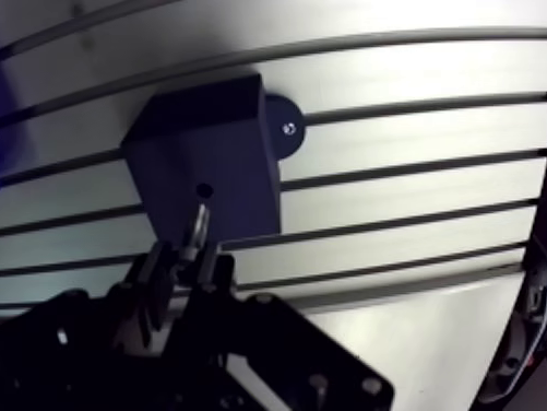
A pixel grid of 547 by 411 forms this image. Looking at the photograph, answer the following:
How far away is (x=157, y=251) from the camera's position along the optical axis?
159mm

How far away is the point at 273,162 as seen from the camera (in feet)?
0.807

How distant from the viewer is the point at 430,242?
1.123ft

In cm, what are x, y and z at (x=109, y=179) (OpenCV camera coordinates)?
(-12.5, -2.0, 30.3)

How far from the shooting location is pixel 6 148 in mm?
282

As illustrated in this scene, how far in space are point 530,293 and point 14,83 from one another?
0.505 metres

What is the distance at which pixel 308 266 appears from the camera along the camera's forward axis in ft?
1.167

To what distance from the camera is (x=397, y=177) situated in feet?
1.003

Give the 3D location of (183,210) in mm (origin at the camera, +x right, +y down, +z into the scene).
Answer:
(-50, 3, 232)

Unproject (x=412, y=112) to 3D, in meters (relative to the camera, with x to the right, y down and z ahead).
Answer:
(0.097, -0.065, 0.275)

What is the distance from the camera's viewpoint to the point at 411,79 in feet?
0.850

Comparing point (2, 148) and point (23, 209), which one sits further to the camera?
point (23, 209)

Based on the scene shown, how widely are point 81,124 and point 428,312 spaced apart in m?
0.351

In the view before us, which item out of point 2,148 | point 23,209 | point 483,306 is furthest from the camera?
point 483,306

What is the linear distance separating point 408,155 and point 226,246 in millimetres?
162

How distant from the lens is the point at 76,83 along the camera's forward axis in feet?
0.836

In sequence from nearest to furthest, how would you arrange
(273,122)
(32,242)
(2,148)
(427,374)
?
(273,122) → (2,148) → (32,242) → (427,374)

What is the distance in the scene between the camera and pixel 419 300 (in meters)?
0.372

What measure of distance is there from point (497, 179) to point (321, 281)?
6.99 inches

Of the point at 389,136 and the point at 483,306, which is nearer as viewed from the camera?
the point at 389,136

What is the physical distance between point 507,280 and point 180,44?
355 millimetres

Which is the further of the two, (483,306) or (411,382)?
(411,382)

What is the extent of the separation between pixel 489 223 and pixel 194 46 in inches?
10.98
